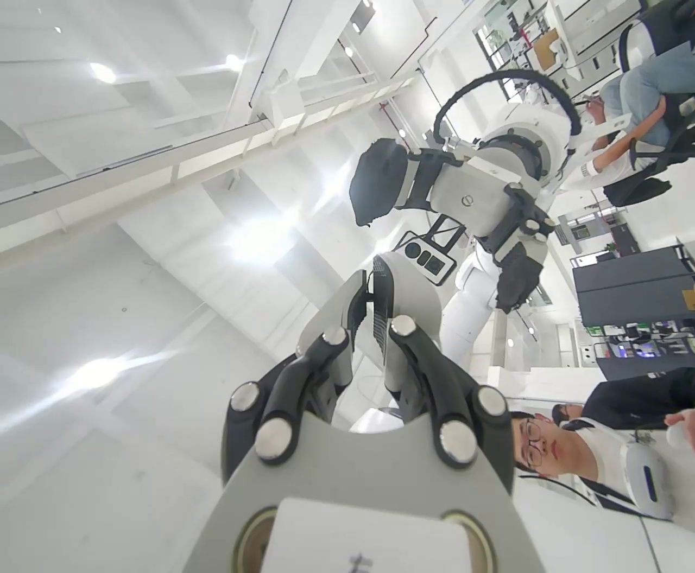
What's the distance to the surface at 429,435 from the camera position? 0.06 meters.
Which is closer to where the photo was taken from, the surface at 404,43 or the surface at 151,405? The surface at 151,405.
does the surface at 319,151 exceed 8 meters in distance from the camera No.
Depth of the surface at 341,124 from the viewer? 6.56 meters.
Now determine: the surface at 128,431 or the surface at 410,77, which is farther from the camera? The surface at 410,77.
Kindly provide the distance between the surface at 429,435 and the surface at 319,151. 6.96 meters.
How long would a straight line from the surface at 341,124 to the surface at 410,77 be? 2.20 meters.
